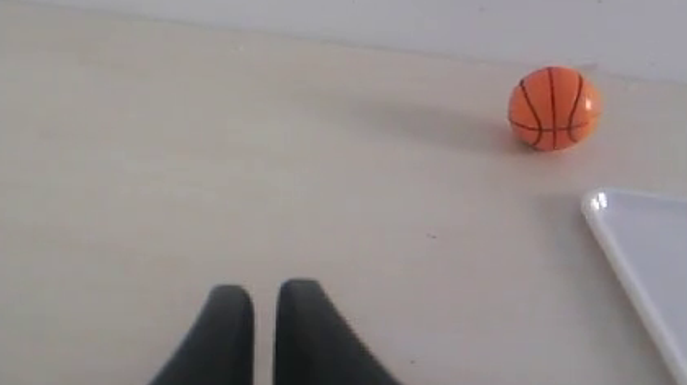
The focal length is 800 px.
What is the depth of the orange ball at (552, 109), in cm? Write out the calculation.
Actual size ~ 6.2 cm
Opposite edges: (520, 142), (585, 77)
Size in pixels = sqrt((585 - 520)**2 + (142 - 77)**2) = 92 px
Depth = focal length * actual size / size in pixels = 800 * 6.2 / 92 = 53.9 cm
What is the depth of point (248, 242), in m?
0.445
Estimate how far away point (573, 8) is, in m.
0.704
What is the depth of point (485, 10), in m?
0.704
